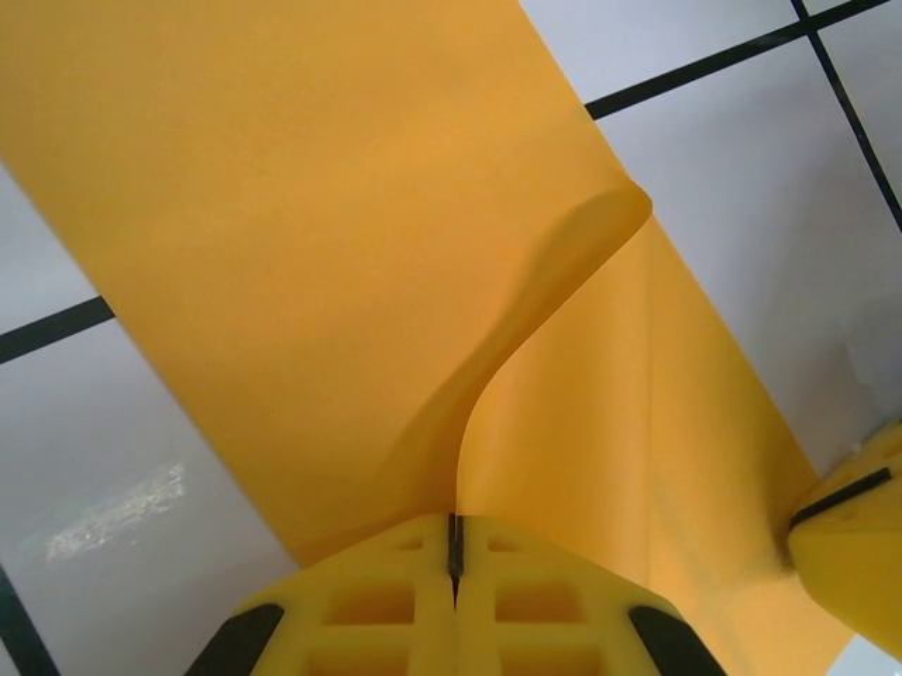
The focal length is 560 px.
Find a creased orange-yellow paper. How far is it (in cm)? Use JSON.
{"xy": [330, 204], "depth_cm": 9.8}
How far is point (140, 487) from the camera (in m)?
0.084
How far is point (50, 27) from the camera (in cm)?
8.8
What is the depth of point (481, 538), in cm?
8.1
